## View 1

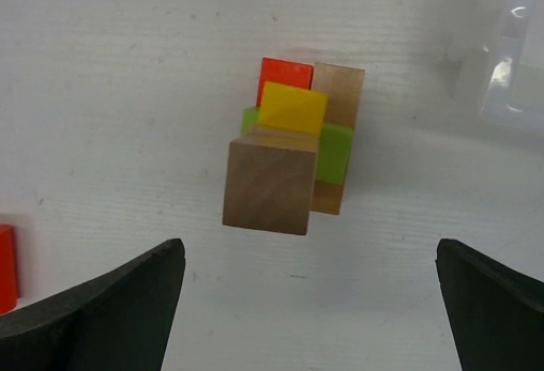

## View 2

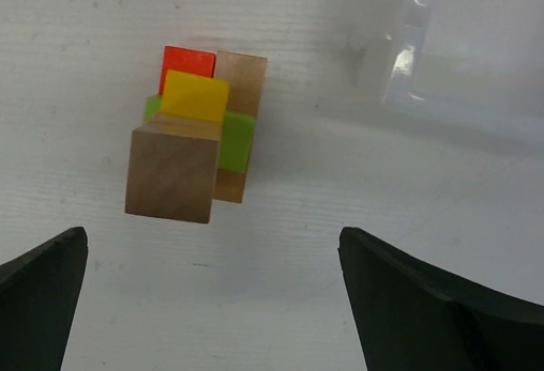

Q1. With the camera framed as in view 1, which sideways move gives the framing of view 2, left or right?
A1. right

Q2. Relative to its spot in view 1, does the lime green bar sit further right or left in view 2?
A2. left

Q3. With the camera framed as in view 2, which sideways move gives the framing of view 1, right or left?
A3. left

